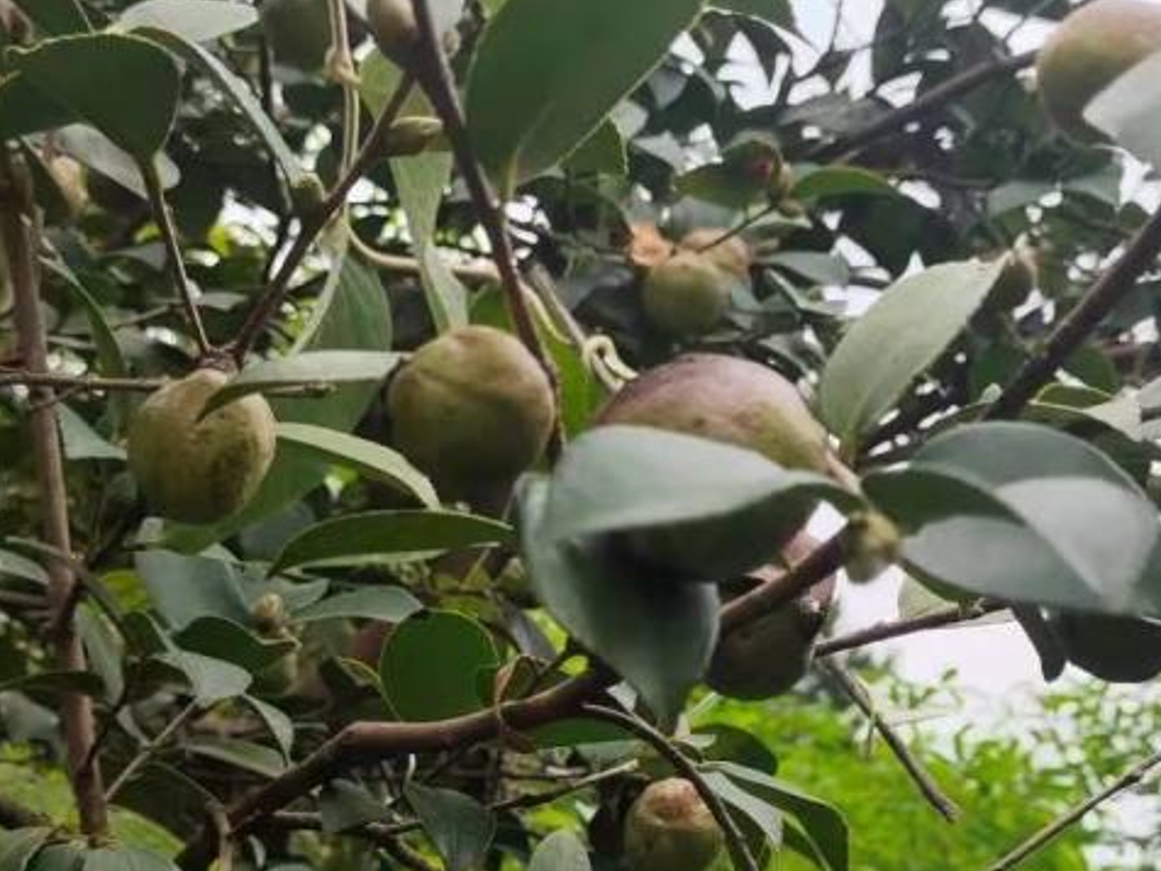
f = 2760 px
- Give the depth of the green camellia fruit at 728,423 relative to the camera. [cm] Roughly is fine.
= 45
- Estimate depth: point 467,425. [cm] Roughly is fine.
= 48
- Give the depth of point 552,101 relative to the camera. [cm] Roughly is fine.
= 48
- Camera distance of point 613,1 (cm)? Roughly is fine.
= 47
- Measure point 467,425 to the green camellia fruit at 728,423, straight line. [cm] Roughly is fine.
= 6
